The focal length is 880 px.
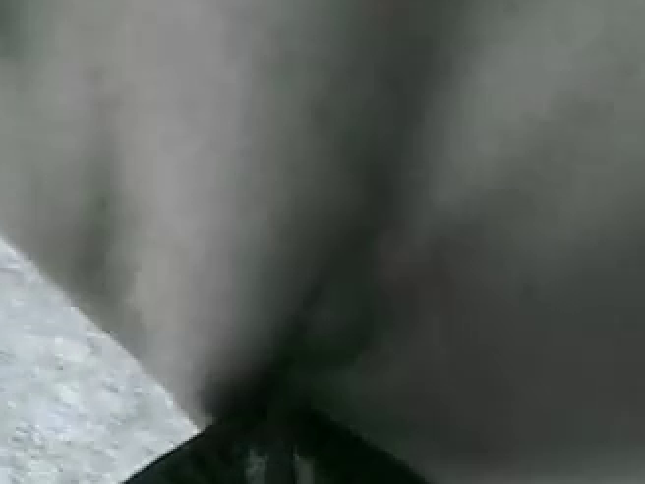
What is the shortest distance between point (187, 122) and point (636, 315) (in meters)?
0.063

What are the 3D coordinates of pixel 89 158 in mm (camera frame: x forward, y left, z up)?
(114, 30, 11)

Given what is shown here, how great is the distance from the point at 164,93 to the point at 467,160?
0.120ft

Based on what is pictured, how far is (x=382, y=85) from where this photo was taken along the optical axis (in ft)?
0.332

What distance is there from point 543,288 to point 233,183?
42 millimetres

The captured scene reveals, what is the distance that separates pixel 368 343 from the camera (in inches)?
4.95

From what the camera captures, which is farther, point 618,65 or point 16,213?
point 16,213

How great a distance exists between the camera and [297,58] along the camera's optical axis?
0.101m

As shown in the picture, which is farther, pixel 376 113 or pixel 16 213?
pixel 16 213

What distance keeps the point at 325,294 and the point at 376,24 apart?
1.57 inches

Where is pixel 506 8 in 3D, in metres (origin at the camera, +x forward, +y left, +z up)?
(0.093, -0.019, 0.024)

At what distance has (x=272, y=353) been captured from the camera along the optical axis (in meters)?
0.128

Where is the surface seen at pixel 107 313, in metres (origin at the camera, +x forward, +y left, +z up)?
(0.133, 0.032, -0.011)

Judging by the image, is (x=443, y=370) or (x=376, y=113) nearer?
(x=376, y=113)

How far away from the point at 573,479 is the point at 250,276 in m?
0.059

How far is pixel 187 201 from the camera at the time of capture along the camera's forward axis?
0.115m

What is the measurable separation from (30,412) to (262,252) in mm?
65

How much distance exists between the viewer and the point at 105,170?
115 mm

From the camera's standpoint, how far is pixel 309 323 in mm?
125

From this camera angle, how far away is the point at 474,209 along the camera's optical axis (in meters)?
0.110

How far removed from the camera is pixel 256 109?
0.105 metres
